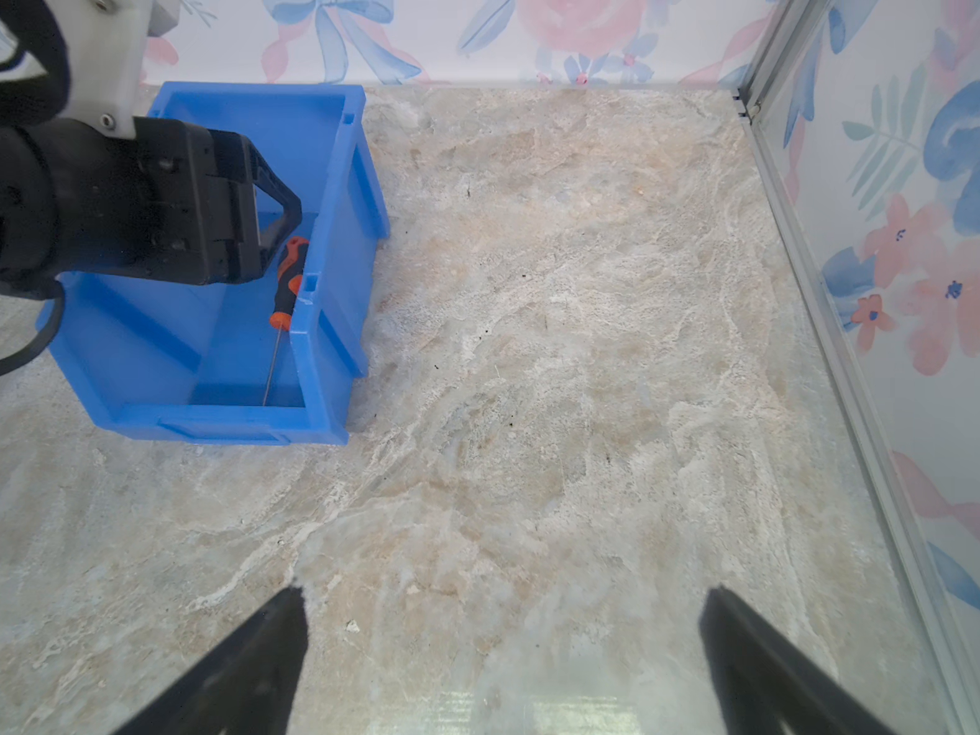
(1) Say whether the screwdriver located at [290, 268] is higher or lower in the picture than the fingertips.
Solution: Higher.
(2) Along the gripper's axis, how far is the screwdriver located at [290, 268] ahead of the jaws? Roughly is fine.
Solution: 29 centimetres.
